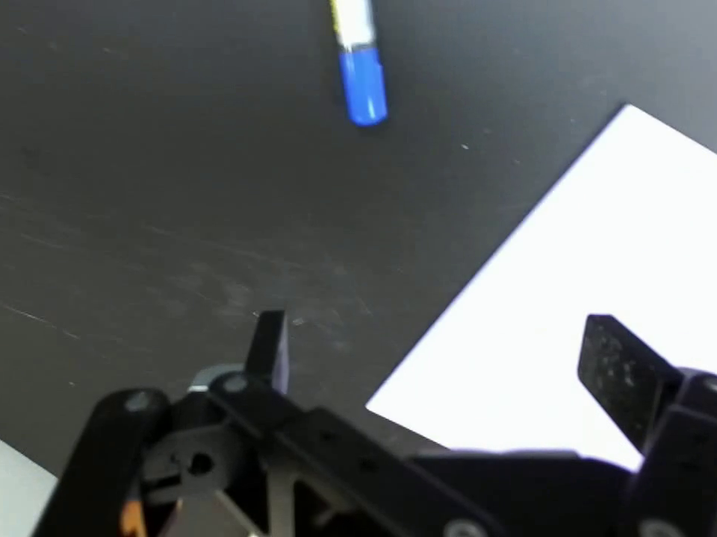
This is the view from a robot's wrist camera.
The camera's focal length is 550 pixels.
nearer of the marker @ <362, 65> and pixel <143, 236> = marker @ <362, 65>
measured depth of pixel <281, 270> (mm) = 353
pixel <482, 221> depth (from camera) (mm) = 318
estimated depth of pixel <542, 178> (mm) = 299
3D distance between pixel <164, 145> and the marker @ <362, 65> (mm) = 130
camera depth of pixel <164, 145> (mm) = 316
range to pixel <510, 132> (mm) = 288
pixel <482, 221> ↔ pixel <281, 270> distance (mm) = 129
